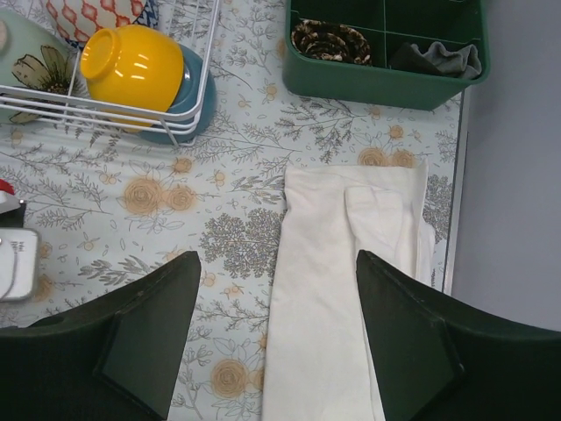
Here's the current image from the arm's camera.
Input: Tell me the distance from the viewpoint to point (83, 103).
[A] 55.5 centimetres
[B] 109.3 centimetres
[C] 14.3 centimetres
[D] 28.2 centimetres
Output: [D]
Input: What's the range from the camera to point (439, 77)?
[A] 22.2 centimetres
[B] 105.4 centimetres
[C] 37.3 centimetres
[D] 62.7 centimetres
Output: [C]
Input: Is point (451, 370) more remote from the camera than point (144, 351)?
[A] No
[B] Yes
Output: [A]
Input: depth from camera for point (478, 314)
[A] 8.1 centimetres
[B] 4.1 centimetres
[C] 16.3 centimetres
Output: [A]
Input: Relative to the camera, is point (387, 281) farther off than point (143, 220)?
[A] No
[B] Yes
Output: [A]
